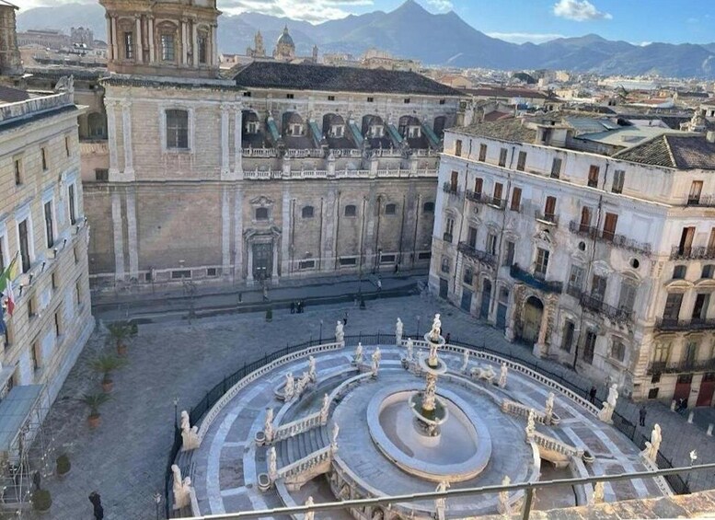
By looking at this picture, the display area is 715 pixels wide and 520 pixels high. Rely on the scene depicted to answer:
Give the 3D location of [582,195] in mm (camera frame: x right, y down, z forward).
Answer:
(13946, -3985, 36406)

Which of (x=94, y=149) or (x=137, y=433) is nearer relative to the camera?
(x=137, y=433)

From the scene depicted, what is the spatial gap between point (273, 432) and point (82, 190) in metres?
23.3

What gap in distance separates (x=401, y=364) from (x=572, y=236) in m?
13.7

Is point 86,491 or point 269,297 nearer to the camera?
point 86,491

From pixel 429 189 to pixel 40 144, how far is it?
117 ft

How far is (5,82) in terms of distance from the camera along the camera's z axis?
41.7 m

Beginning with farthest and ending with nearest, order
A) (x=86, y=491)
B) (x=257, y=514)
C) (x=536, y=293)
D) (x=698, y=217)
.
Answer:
(x=536, y=293) > (x=698, y=217) > (x=86, y=491) > (x=257, y=514)

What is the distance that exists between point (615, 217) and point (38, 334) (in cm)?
3178

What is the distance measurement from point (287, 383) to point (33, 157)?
1590 centimetres

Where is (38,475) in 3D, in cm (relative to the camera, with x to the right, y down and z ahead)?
(-1311, 884, 2417)

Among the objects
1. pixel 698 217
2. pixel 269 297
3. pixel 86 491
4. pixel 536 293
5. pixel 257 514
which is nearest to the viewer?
pixel 257 514

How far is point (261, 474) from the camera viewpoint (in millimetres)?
23500

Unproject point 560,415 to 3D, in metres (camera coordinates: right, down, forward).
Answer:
(10.54, 8.06, 30.50)

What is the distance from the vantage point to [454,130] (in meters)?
46.2

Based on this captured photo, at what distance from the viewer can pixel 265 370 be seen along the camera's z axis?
32469 millimetres

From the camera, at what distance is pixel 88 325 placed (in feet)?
127

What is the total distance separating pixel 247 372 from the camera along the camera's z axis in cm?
3441

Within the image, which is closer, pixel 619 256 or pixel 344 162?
pixel 619 256

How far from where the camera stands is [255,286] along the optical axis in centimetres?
5009

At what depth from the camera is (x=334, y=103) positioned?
180ft

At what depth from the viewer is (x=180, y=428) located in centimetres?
2719

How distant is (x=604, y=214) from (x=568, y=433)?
13.7m
